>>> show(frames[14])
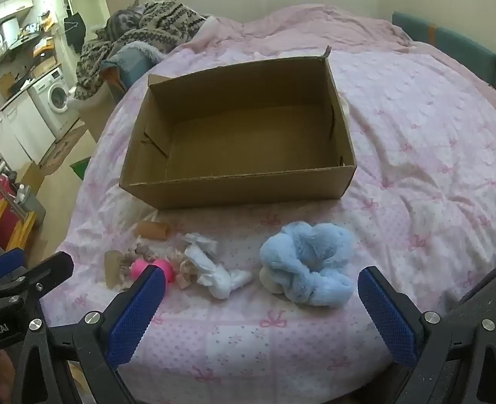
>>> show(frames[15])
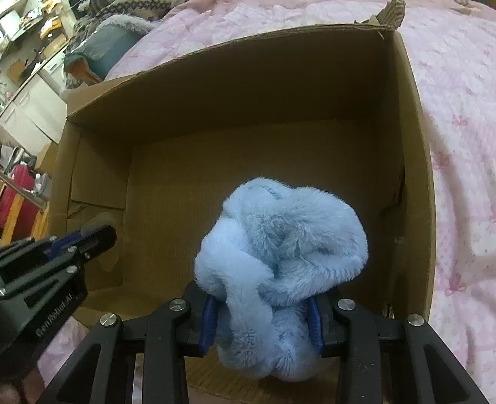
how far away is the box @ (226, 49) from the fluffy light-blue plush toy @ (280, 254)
Just about 10.9 cm.
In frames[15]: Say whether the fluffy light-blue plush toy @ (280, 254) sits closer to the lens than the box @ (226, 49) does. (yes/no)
Yes
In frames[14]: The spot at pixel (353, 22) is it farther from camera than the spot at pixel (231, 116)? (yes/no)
Yes
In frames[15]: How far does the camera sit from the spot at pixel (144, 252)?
Its depth is about 23.7 cm.
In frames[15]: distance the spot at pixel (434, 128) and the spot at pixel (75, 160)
It comes to 39.8 cm.
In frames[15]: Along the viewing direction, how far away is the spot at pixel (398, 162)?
Roughly 10.4 cm from the viewpoint.
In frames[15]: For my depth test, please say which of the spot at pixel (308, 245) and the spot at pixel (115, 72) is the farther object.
Farther: the spot at pixel (115, 72)
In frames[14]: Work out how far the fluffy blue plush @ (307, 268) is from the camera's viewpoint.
The depth is 20.2 cm.
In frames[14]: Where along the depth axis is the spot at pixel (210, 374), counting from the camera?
Close to 17.7 cm.
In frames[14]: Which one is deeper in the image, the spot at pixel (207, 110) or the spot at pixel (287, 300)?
The spot at pixel (207, 110) is the more distant one.
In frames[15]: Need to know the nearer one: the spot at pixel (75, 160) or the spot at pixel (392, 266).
The spot at pixel (392, 266), by the look of it.
